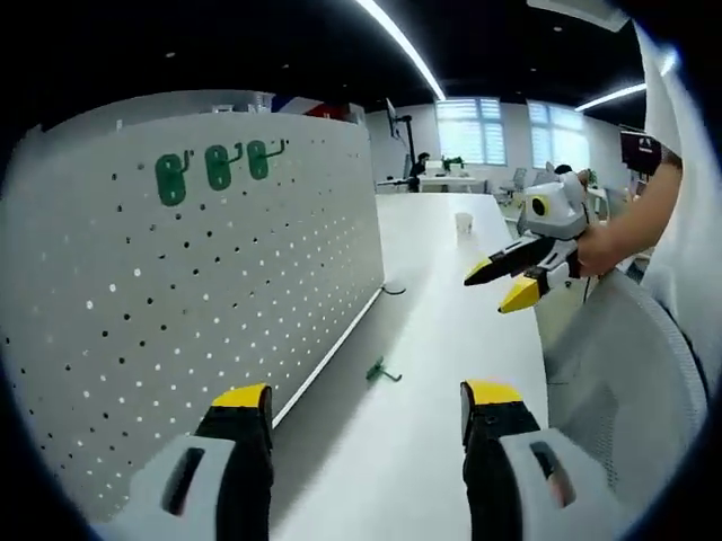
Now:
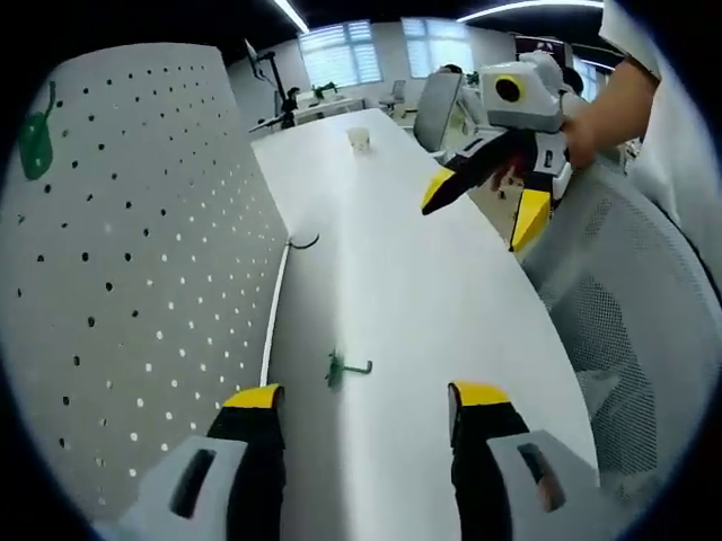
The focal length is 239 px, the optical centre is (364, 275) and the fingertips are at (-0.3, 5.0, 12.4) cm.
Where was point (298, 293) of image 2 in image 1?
[373, 322]
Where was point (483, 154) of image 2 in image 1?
[516, 254]
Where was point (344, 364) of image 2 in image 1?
[384, 371]
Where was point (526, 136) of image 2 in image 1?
[551, 245]
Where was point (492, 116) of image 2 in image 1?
[529, 225]
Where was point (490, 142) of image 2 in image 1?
[524, 245]
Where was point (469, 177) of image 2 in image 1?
[503, 268]
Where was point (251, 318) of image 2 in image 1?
[322, 336]
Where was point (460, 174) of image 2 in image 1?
[495, 264]
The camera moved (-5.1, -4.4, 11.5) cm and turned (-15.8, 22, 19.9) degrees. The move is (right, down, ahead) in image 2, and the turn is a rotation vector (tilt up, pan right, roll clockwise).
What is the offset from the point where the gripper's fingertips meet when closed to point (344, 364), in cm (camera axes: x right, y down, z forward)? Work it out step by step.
In image 1: (384, 371)
Lens distortion: small
Corrected for the turn = (384, 371) rotated by (15.8, -22, -19.9) degrees = (313, 306)
Parallax in y = 306 - 364 = -58 px
Pixels from centre = 306 - 275 = 31 px
Depth = (focal length * move down - pixels from centre * move ahead) / parallax = (239 * (-4.4) - 31 * 11.5) / (-58) = (-1051.6 - 356.5) / (-58) = -1408.1 / (-58) = 24.3 cm
Right of the camera ~ -2.1 cm
Down from the camera ~ 9.5 cm
From the fingertips = (right, down, depth) - fingertips = (-2.1, 9.5, 24.3) - (-0.3, 5.0, 12.4) = (-1.8, 4.5, 11.9) cm
Between the fingers? no
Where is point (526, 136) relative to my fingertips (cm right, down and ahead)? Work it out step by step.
In image 1: (551, 245)
Lens distortion: large, but it mostly cancels out here
Corrected for the turn = (551, 245) rotated by (15.8, -22, -19.9) degrees = (416, 143)
Parallax in x = 416 - 526 = -110 px
Pixels from centre = 416 - 364 = 52 px
Depth = (focal length * move right - pixels from centre * move ahead) / parallax = (239 * (-5.1) - 52 * 11.5) / (-110) = (-1218.9 - 598) / (-110) = -1816.9 / (-110) = 16.5 cm
Right of the camera ~ 16.0 cm
Down from the camera ~ -13.6 cm
From the fingertips = (right, down, depth) - fingertips = (16.0, -13.6, 16.5) - (-0.3, 5.0, 12.4) = (16.3, -18.6, 4.1) cm
Between the fingers? no
